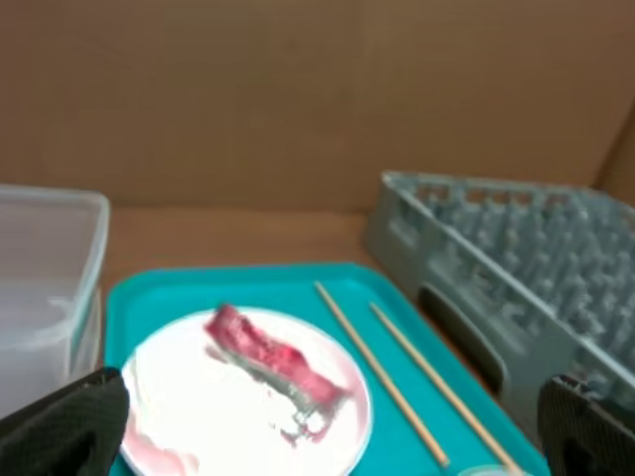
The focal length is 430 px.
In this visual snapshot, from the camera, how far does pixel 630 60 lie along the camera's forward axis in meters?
0.774

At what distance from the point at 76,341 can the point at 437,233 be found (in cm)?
36.9

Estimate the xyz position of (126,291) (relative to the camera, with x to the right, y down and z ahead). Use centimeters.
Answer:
(-17.9, 5.0, 40.9)

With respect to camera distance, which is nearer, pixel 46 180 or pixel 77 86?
pixel 77 86

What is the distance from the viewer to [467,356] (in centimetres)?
44.3

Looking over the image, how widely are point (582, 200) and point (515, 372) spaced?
21.07 inches

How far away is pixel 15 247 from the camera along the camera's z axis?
1.189 feet

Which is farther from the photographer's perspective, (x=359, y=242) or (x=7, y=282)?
(x=359, y=242)

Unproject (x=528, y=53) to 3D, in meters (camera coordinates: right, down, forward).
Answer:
(0.347, -0.303, 0.688)

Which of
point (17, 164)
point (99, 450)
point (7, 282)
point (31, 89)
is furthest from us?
point (17, 164)

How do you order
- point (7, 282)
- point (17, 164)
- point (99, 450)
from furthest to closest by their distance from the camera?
1. point (17, 164)
2. point (7, 282)
3. point (99, 450)

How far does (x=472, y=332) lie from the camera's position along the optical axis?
429mm

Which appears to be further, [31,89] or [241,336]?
[31,89]

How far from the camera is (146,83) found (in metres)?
0.525

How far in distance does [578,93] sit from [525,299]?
586 millimetres

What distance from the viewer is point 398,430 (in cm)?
34.1

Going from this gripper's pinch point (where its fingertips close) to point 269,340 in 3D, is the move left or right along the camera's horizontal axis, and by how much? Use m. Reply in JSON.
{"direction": "left", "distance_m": 0.041}

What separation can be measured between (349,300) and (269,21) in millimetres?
357

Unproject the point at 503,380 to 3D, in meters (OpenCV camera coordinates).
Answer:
(0.172, 0.132, 0.389)

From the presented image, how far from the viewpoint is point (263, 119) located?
23.37 inches

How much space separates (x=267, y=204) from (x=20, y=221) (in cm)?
34.9

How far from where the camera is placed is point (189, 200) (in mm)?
615

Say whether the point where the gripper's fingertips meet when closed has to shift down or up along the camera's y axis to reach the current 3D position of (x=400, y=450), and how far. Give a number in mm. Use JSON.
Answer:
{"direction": "down", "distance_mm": 128}

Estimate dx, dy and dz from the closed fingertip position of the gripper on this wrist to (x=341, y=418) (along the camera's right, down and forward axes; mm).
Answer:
(16, 105, 235)

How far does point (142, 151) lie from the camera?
1.843 feet

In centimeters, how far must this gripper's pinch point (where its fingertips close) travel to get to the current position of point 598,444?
5.2

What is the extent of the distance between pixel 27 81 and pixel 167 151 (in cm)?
16.3
